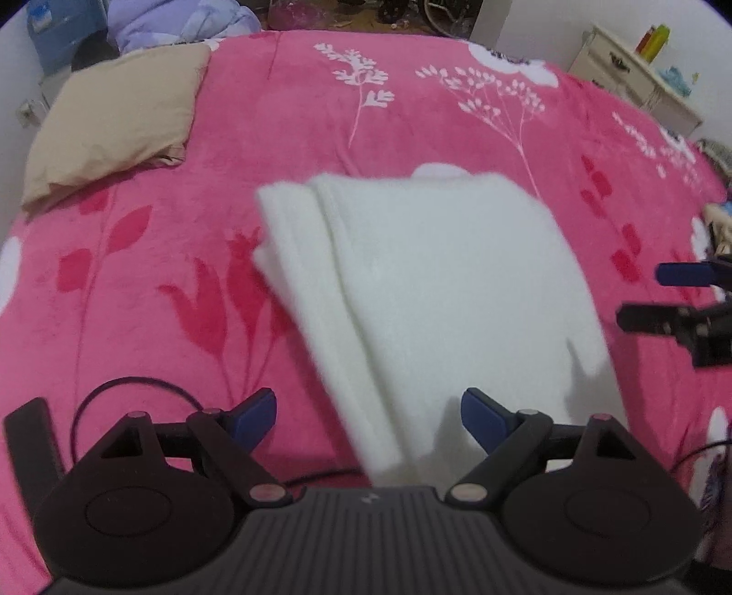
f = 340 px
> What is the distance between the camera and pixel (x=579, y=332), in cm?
Approx. 21.8 cm.
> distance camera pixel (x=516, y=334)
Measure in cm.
Approx. 20.0 cm.
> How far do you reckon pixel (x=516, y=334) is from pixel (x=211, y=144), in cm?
Approx. 33.8 cm.
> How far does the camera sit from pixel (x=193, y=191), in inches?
Approx. 11.0 in.
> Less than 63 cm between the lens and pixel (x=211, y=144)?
Yes.
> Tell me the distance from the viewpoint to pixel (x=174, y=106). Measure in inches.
Approx. 10.9 in.
